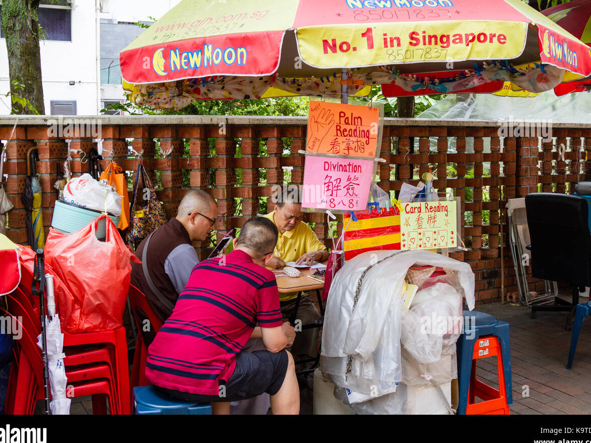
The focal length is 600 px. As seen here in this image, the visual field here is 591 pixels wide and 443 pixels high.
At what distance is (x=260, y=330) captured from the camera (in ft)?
11.4

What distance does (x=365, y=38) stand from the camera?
296 centimetres

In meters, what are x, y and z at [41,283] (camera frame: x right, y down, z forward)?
(-1.24, 0.30, 2.92)

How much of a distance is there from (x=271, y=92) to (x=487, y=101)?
4.70 meters

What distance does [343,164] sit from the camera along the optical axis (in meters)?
3.72

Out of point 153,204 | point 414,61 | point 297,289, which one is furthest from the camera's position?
point 153,204

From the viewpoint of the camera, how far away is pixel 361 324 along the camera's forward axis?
3.35 m

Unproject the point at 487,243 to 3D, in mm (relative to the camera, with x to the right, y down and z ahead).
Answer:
(2174, 252, 6767)

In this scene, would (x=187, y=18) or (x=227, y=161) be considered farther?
(x=227, y=161)

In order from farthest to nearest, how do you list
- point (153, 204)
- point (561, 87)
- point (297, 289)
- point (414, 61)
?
point (561, 87) > point (153, 204) > point (297, 289) > point (414, 61)

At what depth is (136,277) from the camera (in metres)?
3.72

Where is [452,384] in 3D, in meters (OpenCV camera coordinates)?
(0.96, 0.99, 3.64)

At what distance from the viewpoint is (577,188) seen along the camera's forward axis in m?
7.25

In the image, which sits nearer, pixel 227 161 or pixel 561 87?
pixel 227 161

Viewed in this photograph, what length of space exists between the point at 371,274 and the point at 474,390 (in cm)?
117

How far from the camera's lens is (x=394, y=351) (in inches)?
128

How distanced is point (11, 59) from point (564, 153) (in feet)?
21.5

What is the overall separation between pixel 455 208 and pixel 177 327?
1929mm

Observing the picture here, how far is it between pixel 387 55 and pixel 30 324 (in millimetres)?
2333

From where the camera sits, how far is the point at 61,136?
4.37m

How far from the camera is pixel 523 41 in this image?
3.09m

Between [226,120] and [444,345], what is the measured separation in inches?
102

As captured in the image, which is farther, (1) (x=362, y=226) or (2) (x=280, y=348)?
(1) (x=362, y=226)
